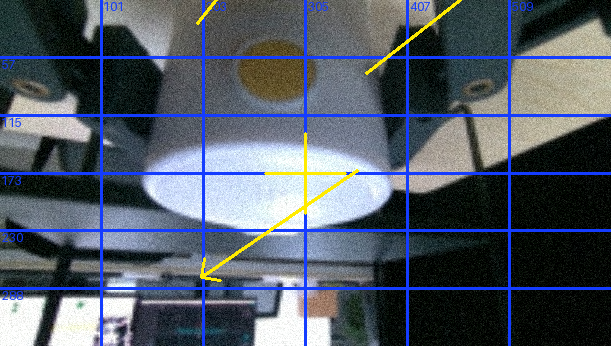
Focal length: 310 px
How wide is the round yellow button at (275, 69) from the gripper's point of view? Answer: 1.5 centimeters
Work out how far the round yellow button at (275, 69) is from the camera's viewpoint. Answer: 6.4 centimeters
